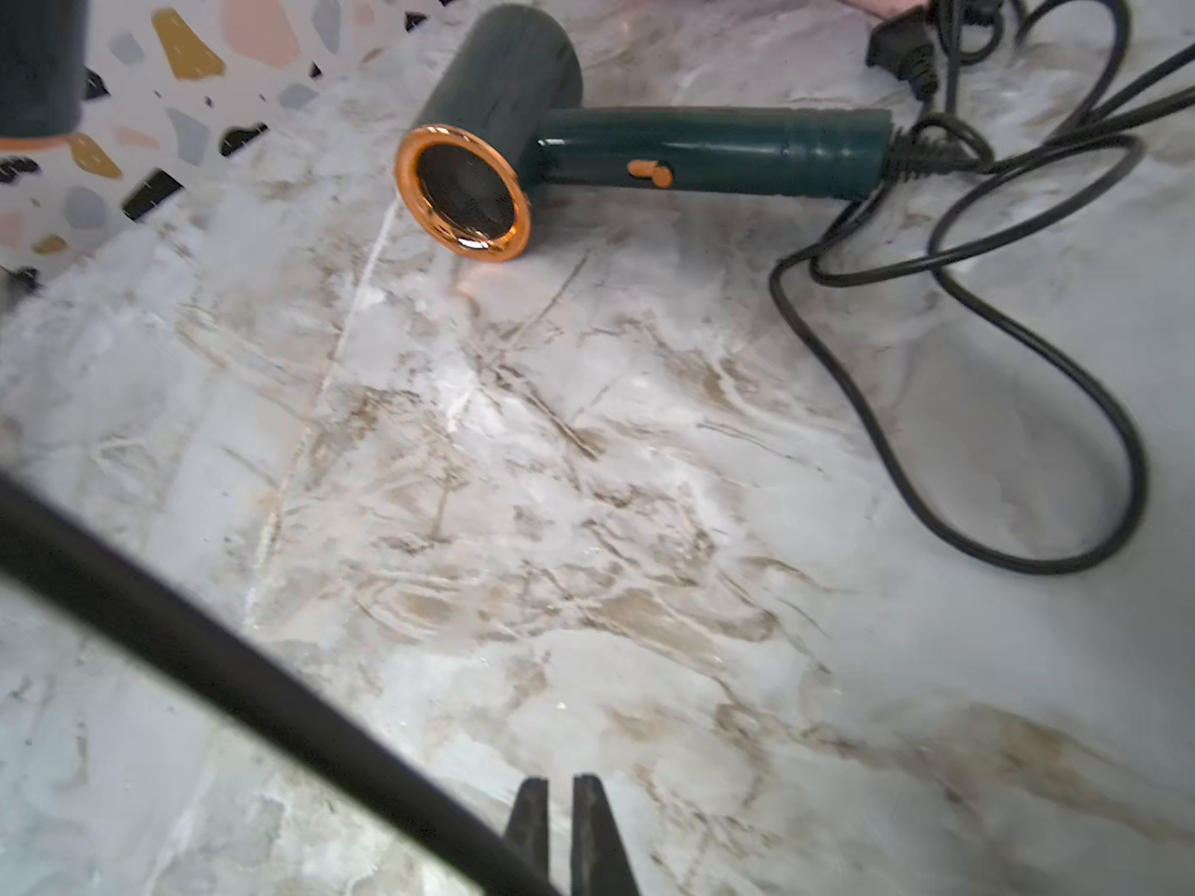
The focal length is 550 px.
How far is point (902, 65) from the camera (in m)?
0.290
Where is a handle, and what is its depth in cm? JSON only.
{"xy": [701, 149], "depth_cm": 25.9}
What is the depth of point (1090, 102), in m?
0.254
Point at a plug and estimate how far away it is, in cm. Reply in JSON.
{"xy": [899, 53], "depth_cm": 28.8}
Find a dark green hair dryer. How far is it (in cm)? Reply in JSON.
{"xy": [503, 135], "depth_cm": 26.7}
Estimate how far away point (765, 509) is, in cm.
21.9
